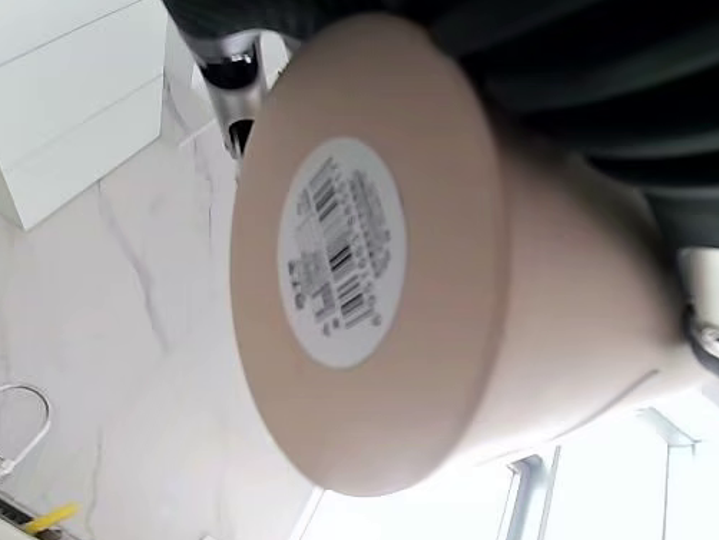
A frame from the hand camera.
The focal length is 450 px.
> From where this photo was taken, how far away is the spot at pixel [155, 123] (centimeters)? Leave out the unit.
124.6
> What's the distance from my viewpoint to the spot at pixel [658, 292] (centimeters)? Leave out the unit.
7.9
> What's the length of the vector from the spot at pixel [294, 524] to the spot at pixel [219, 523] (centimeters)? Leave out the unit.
21.0
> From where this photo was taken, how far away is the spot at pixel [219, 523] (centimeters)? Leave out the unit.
123.3
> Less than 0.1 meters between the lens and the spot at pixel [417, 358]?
Yep.
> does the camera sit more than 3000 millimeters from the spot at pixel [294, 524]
Nope.
